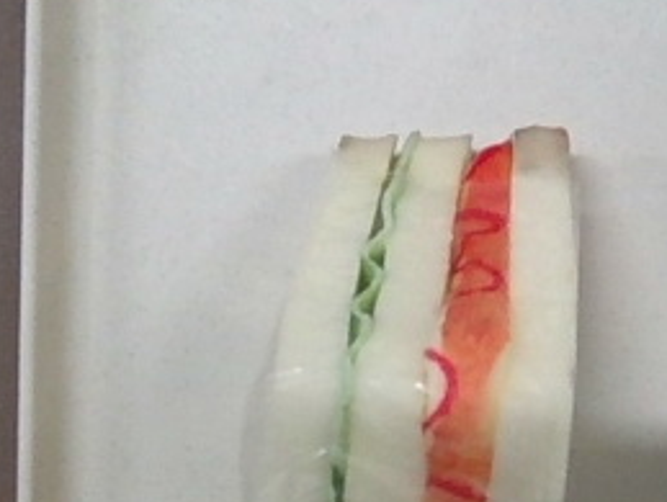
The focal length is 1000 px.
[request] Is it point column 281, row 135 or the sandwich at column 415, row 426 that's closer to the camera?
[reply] the sandwich at column 415, row 426
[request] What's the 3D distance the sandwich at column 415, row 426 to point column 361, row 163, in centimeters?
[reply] 6.4 centimetres
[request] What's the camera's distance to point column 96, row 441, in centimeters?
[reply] 22.6 centimetres
